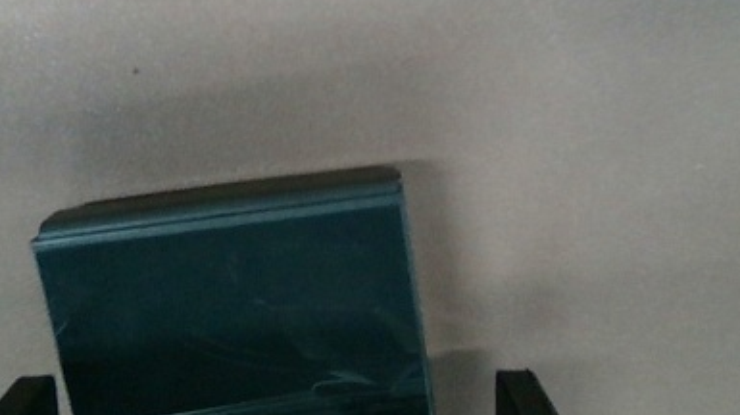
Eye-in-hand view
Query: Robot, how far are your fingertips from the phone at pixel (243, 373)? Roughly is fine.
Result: 0.03 meters
